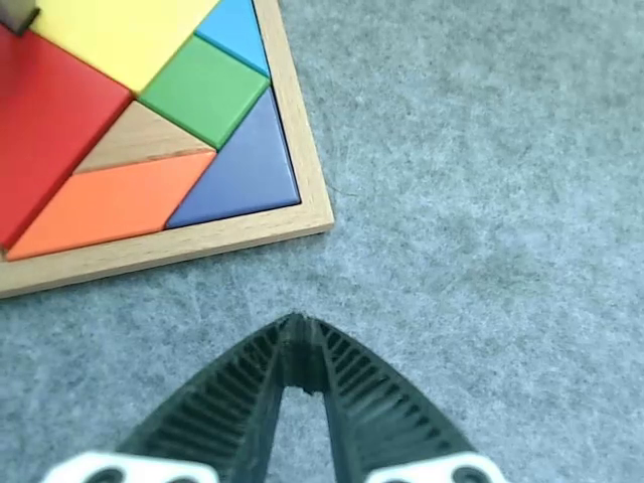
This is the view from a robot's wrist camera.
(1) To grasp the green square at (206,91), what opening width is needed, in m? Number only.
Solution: 0.036
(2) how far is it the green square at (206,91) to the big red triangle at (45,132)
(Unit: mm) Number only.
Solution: 58
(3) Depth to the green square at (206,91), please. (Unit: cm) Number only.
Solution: 17.2
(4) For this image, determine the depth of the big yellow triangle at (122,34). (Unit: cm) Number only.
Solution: 17.7
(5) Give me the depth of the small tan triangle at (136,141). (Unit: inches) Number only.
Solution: 6.5
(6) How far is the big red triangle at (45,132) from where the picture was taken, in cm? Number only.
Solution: 16.1
